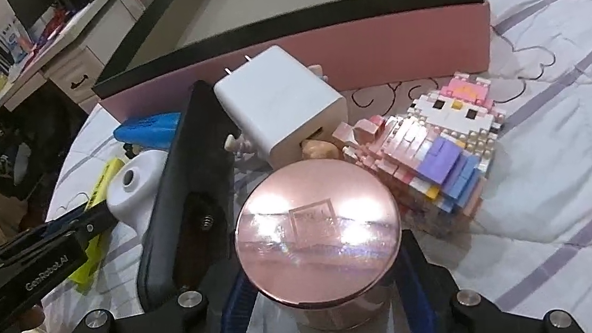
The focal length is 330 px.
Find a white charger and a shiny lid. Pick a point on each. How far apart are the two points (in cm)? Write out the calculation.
White charger: pixel (281, 111), depth ≈ 13.1 cm
Shiny lid: pixel (317, 216), depth ≈ 9.8 cm
Difference across the image ≈ 4.0 cm
Depth difference = 13.1 − 9.8 = 3.3 cm
Total distance = √(difference across the image² + depth difference²) = √(4.0² + 3.3²) = 5.2 cm
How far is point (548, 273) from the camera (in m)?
0.10
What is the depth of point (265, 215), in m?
0.10
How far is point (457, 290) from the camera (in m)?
0.08
